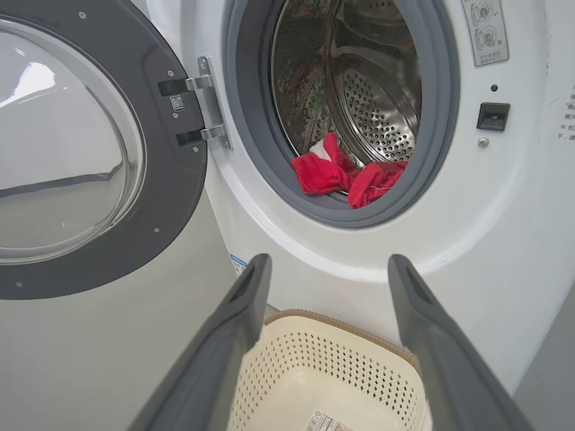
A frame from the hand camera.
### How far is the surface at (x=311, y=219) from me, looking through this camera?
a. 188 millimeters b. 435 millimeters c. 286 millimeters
b

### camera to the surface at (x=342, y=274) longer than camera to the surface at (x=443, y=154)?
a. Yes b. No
a

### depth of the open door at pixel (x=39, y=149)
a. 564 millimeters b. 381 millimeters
b

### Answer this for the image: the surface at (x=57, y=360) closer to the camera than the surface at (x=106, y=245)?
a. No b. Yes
a

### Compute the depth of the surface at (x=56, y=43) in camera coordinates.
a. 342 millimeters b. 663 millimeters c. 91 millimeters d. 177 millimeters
a

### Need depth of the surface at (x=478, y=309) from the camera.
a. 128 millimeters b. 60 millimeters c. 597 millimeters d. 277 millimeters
d

